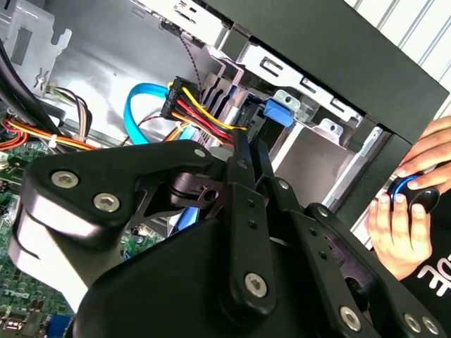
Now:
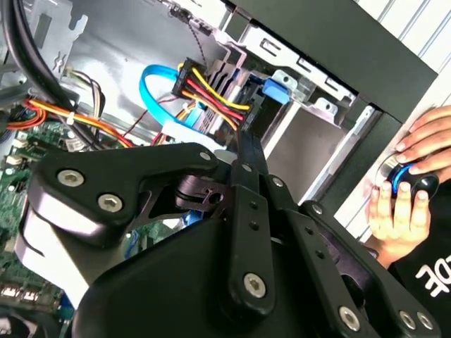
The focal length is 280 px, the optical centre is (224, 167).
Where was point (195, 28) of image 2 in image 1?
[187, 40]
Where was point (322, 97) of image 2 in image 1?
[326, 118]
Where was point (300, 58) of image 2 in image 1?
[304, 78]
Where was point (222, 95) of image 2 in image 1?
[217, 116]
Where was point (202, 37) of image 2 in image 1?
[195, 50]
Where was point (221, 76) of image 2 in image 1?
[216, 92]
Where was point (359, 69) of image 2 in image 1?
[367, 88]
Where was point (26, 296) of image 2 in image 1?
[9, 326]
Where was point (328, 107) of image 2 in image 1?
[332, 128]
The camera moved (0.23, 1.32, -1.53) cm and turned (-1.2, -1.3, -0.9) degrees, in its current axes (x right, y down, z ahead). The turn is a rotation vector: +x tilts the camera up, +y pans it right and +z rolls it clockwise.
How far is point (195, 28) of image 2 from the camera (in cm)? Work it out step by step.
Same point in image 1: (187, 40)
Lens distortion: small
With the camera's turn undone = (187, 40) rotated by (1.2, 1.3, 0.9) degrees = (195, 33)
Parallax in y = 33 − 28 = 5 px, too small to triangulate
Depth by eye ≈ 28.9 cm
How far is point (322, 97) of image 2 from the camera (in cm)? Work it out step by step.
Same point in image 1: (326, 118)
Lens distortion: small
With the camera's turn undone = (326, 118) rotated by (1.2, 1.3, 0.9) degrees = (334, 113)
Parallax in y = 113 − 97 = 16 px
Pixels from centre = 113 − 167 = -54 px
Depth = (focal length × move down − pixels from centre × move ahead) / parallax = (280 × 1.32 − (-54) × (-1.53)) / 16 = (369.6 − 82.62) / 16 = 286.98 / 16 = 17.9 cm
